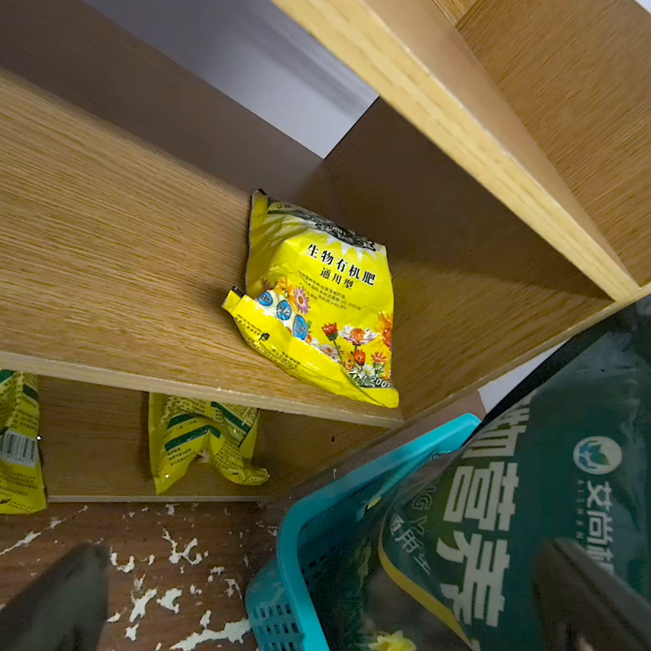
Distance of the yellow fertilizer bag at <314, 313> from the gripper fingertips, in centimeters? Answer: Approximately 15.8 centimeters.
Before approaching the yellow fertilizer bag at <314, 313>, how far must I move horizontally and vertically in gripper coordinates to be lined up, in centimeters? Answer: Right 0.2 centimeters / down 2.3 centimeters.
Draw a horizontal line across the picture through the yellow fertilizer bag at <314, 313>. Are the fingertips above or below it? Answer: Below.
